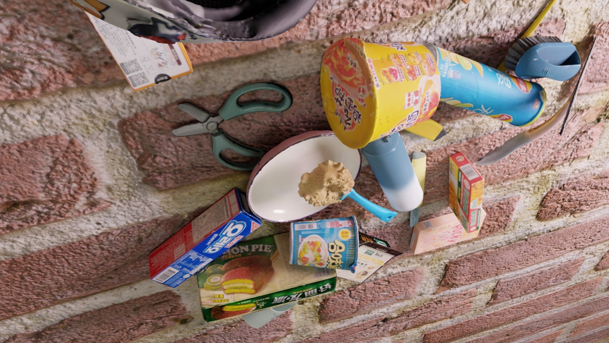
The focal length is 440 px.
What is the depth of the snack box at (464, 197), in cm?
82.7
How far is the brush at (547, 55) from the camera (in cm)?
63.2
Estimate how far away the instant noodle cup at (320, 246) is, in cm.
73.9
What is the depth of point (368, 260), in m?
0.872
